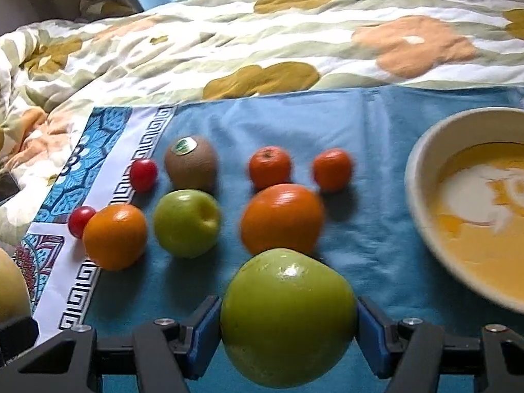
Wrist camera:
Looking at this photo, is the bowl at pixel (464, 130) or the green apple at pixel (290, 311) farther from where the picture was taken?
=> the bowl
